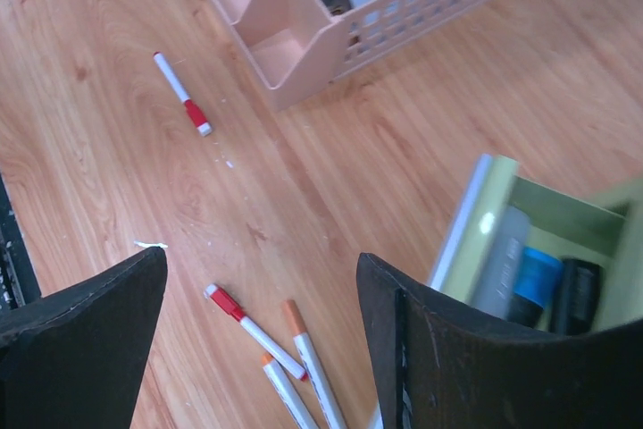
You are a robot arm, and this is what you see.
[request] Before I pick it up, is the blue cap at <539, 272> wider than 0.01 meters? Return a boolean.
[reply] true
